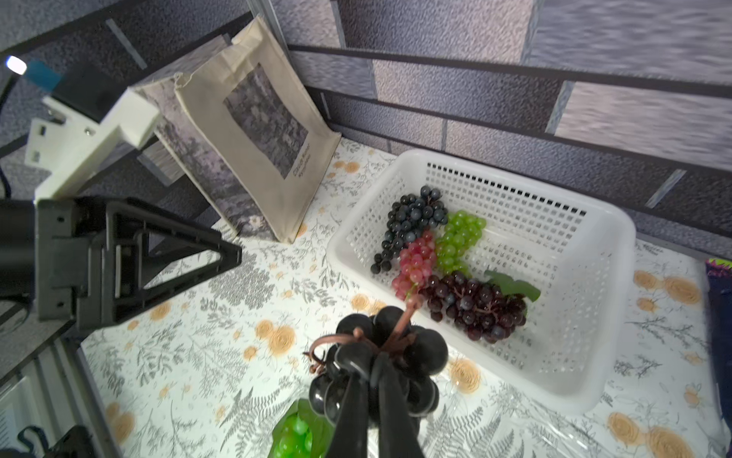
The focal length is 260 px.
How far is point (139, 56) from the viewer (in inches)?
18.52

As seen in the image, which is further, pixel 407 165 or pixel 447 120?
pixel 447 120

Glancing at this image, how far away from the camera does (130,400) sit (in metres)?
0.418

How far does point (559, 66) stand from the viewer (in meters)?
0.362

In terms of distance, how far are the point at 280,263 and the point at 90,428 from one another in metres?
0.365

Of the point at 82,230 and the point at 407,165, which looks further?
the point at 407,165

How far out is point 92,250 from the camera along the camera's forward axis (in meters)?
0.146

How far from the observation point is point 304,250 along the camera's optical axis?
0.529 meters

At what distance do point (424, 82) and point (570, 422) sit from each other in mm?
531

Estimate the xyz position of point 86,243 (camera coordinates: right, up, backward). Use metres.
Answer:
(-0.161, -0.007, -0.146)

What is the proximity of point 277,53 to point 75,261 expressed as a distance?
1.946 feet

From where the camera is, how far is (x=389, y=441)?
0.061 m

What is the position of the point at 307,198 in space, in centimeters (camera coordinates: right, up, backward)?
(-14.6, 7.1, -60.9)

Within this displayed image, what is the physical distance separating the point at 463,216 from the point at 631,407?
0.997ft

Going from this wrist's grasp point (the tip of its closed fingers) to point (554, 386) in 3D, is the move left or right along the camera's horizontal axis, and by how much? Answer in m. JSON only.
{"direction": "right", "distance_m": 0.181}

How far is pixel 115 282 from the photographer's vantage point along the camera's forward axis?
0.490 ft

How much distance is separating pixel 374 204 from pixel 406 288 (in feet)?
0.473

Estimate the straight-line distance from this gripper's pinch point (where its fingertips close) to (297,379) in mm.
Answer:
352

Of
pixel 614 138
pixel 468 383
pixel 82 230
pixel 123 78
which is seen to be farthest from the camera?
pixel 123 78

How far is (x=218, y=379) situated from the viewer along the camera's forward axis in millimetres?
411

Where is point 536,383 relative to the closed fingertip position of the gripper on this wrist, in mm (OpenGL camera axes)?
(161, -87, -152)

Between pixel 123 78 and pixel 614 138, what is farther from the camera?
pixel 123 78

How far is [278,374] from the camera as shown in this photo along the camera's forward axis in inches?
15.72

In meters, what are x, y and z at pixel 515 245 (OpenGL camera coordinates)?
(0.253, -0.024, -0.443)

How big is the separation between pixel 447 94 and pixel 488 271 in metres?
0.314

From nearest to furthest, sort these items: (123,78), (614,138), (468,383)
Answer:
(468,383), (614,138), (123,78)

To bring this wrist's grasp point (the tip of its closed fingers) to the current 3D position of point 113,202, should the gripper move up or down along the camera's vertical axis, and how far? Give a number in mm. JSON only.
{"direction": "up", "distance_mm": 66}
